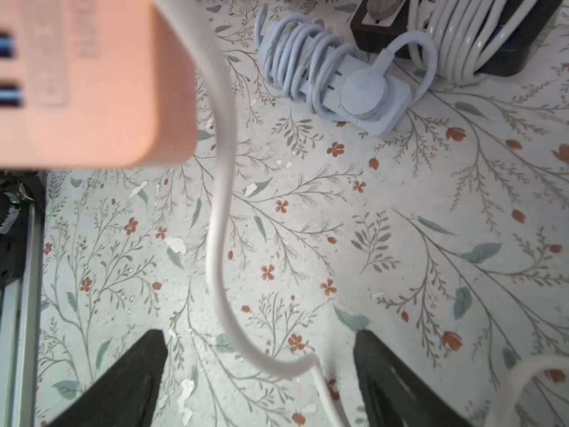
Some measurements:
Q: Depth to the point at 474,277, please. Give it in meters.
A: 0.196m
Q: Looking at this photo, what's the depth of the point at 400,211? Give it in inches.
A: 8.7in
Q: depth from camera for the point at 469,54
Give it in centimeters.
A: 21.3cm
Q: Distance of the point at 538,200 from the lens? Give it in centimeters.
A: 20.7cm
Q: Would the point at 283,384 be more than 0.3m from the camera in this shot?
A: no
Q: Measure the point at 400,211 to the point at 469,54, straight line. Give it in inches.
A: 5.2in
